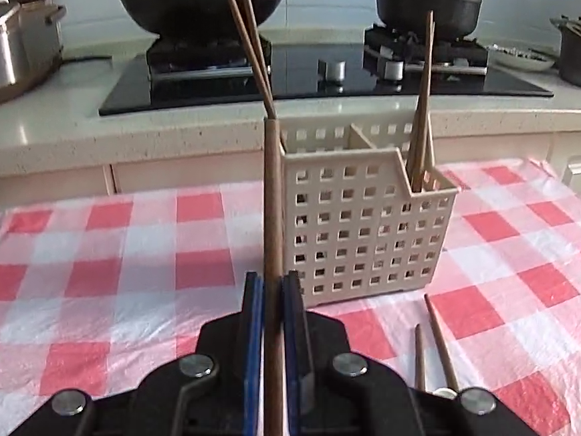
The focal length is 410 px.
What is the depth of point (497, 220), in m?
0.465
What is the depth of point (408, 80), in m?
0.670
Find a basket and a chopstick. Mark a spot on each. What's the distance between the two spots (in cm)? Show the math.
Basket: pixel (358, 229), depth ≈ 31.5 cm
Chopstick: pixel (432, 313), depth ≈ 33.2 cm
Difference across the image ≈ 10.8 cm
Depth difference = 33.2 − 31.5 = 1.7 cm
Straight-line distance = √(difference across the image² + depth difference²) = √(10.8² + 1.7²) = 10.9 cm
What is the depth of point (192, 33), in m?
0.669
